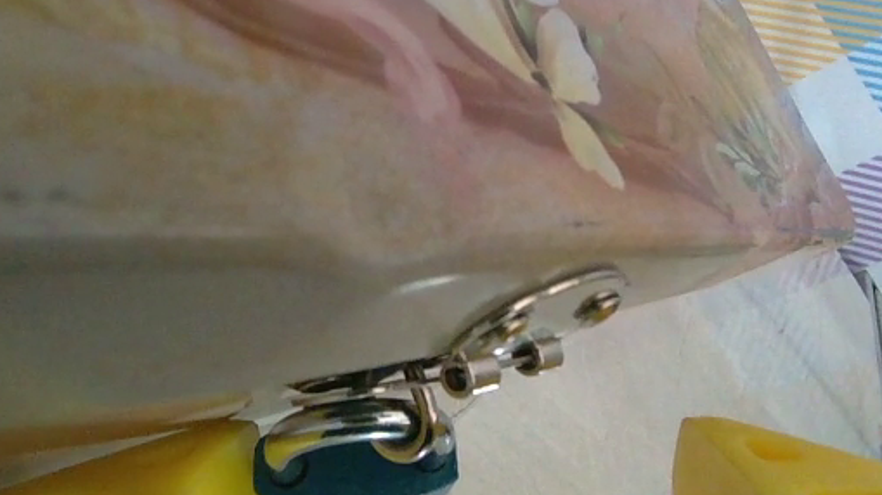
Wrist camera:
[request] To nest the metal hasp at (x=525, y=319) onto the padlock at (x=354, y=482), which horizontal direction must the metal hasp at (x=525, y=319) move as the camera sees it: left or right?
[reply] left
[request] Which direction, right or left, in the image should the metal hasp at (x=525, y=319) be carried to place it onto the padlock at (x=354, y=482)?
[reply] left
